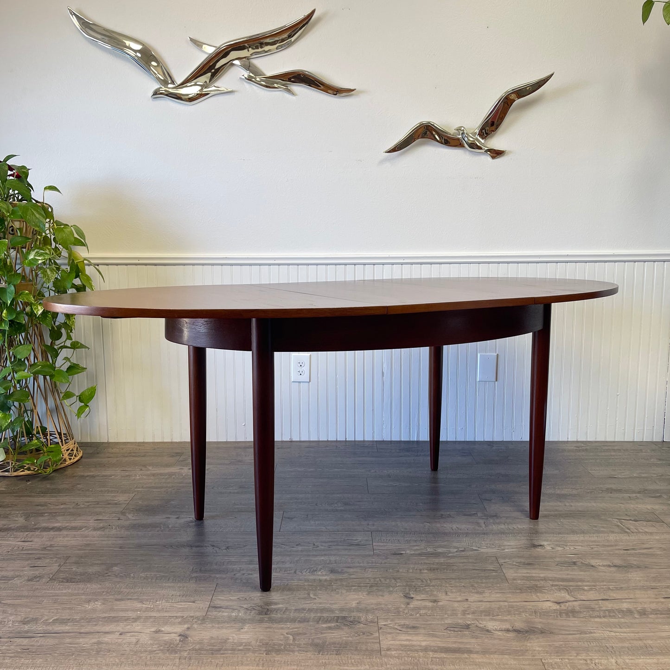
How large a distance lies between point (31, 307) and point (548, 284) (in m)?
1.55

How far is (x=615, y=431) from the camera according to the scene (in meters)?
2.14

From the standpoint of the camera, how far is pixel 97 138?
6.61 feet

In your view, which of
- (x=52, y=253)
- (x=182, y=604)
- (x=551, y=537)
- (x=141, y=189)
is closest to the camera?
(x=182, y=604)

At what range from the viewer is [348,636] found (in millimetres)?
987

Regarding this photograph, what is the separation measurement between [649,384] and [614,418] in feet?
0.61

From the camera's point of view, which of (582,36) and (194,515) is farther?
(582,36)

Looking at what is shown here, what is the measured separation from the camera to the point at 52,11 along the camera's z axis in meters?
1.96

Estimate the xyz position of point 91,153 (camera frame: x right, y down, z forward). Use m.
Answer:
(-0.90, -0.67, 2.02)

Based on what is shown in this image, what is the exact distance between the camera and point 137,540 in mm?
1351

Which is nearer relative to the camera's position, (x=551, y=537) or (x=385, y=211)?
(x=551, y=537)

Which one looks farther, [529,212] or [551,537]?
[529,212]

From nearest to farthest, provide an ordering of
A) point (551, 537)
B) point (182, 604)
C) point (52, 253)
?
point (182, 604), point (551, 537), point (52, 253)

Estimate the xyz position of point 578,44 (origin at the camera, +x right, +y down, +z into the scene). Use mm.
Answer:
(880, -1050, 1978)

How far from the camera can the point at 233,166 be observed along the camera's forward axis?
203cm

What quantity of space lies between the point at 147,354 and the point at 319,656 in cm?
144

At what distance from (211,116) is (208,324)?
3.94 feet

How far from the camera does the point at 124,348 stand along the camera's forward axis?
82.9 inches

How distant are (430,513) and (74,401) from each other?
1416mm

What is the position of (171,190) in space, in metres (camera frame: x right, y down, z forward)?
(-0.61, -0.54, 2.04)

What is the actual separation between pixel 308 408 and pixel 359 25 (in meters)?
1.42

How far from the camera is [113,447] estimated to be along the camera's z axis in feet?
6.81

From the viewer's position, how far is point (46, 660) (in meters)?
0.93
